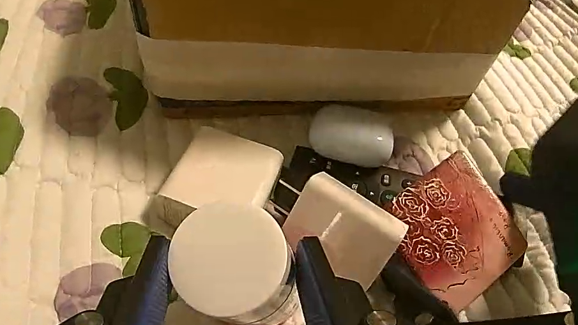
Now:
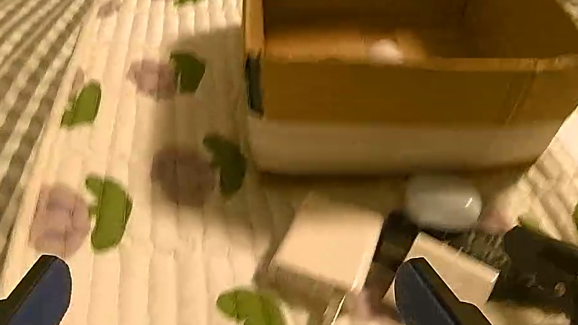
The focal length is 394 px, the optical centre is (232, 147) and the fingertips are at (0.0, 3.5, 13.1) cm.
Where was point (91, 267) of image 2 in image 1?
out of view
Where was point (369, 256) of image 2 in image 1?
[266, 188]
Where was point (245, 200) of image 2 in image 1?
[142, 132]
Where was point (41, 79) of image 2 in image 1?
out of view
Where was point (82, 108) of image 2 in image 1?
out of view
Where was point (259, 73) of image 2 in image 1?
out of view
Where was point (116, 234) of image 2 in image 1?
[5, 162]
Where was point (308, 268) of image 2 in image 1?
[197, 198]
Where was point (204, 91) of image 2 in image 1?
[111, 27]
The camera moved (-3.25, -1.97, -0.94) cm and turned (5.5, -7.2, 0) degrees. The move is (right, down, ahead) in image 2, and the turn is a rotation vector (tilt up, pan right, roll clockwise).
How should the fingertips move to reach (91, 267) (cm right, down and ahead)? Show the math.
In image 1: out of view, so can't triangulate
Depth by eye ≈ 18.8 cm
Right of the camera ≈ -7.3 cm
Down from the camera ≈ 6.2 cm
From the fingertips = (right, down, depth) - fingertips = (-7.3, 6.2, 18.8) - (0.0, 3.5, 13.1) = (-7.3, 2.7, 5.7) cm
If I closed now, would that point be between the fingertips? no
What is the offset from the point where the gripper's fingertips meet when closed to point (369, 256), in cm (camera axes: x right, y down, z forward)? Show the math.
In image 1: (266, 188)
Lens distortion: too large to triangulate
Depth by eye ≈ 19.2 cm
Right of the camera ≈ 7.2 cm
Down from the camera ≈ 5.7 cm
From the fingertips = (right, down, depth) - fingertips = (7.2, 5.7, 19.2) - (0.0, 3.5, 13.1) = (7.2, 2.2, 6.1) cm
If I closed now, would that point be between the fingertips? no
